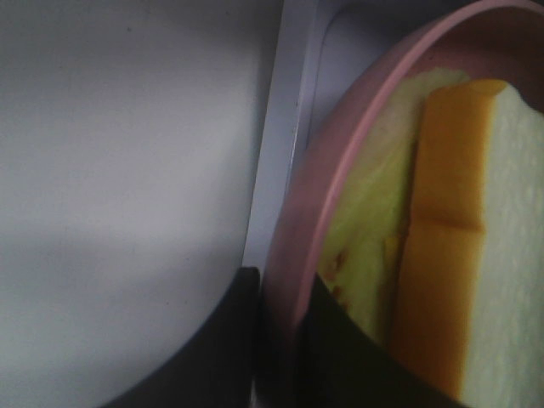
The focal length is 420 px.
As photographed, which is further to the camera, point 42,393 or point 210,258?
point 210,258

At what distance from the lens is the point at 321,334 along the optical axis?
8.2 centimetres

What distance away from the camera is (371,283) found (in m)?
0.115

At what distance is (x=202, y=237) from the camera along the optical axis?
22.9 centimetres

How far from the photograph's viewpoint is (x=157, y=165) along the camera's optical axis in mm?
215

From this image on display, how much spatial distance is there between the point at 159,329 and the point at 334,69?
0.159m

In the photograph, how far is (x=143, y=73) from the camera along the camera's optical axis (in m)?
0.209

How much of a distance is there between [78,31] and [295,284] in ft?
0.553

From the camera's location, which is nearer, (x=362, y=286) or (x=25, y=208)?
(x=362, y=286)

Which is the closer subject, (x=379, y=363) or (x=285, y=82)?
(x=379, y=363)

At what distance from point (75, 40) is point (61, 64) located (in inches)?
0.50

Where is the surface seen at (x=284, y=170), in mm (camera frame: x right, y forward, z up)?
(6, 201, 9)

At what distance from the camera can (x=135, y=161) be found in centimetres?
20.9

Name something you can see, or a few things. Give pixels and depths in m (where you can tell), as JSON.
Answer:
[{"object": "pink plate", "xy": [327, 195]}, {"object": "sandwich", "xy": [460, 238], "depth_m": 0.102}]

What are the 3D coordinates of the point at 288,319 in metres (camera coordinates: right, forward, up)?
(0.003, 0.087, -0.027)

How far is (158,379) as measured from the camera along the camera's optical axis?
67 millimetres

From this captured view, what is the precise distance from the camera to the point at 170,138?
0.714ft

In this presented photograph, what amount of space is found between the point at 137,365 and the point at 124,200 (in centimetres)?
8.3
